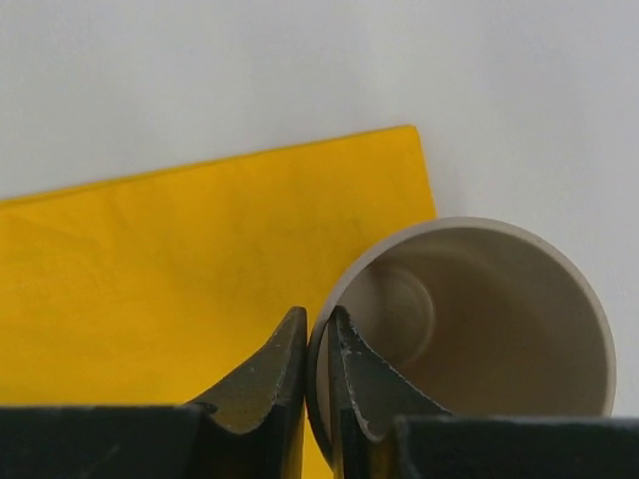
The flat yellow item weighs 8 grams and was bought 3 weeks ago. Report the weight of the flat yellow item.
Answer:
The flat yellow item weighs 8 grams.
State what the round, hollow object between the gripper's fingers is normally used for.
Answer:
It is normally used for holding drinks.
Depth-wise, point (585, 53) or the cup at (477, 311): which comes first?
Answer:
The cup at (477, 311)
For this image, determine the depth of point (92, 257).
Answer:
241 mm
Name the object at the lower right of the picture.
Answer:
A brownish-grey cup
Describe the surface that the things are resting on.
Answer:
A plain white surface
